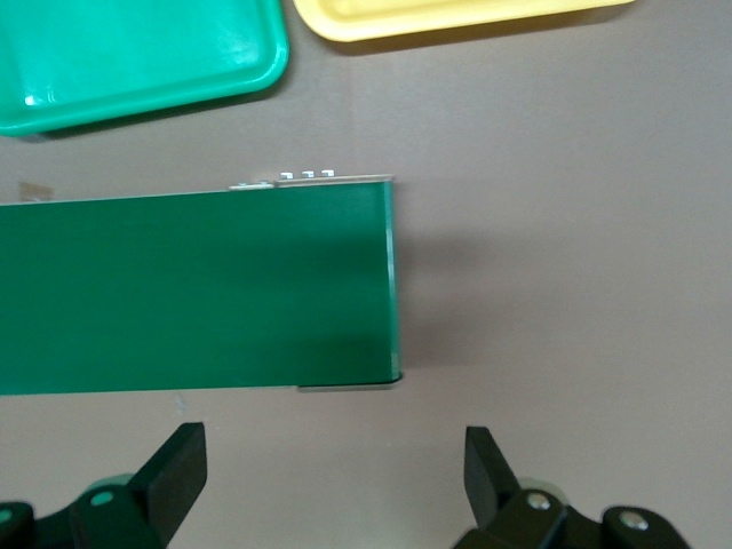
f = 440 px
Prompt: Is the gap between the camera and the long dark green belt located at (195,292) smaller than 50 cm? Answer yes or no.
Response: Yes

Prompt: How far into the scene is the point at (679,459), counting from the camera?
Response: Roughly 42.7 cm

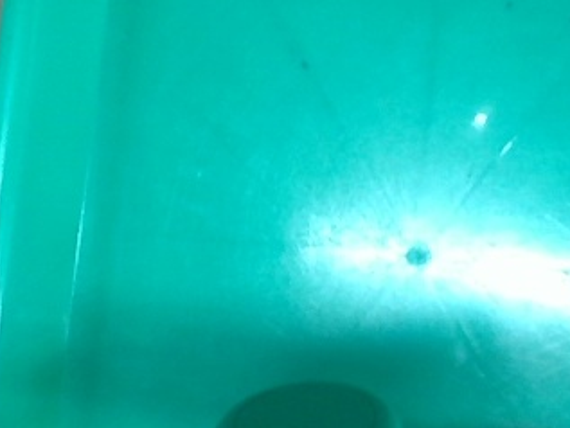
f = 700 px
Prompt: Is the gap between the camera and the tray located at (412,85) smaller than 10 cm? Answer yes or no.
Response: No

Prompt: How far into the scene is the point at (563,290), counting from the camera?
Response: Roughly 19.5 cm

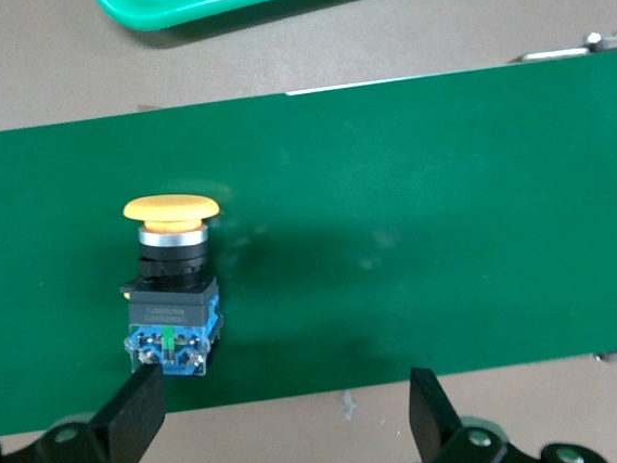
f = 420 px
Prompt: Is the gap between the camera and the button located at (171,290) smaller than 14 cm? Answer yes or no.
Response: No

Prompt: How far into the scene is the point at (158,251), counting from the camera?
Response: Roughly 17.7 cm

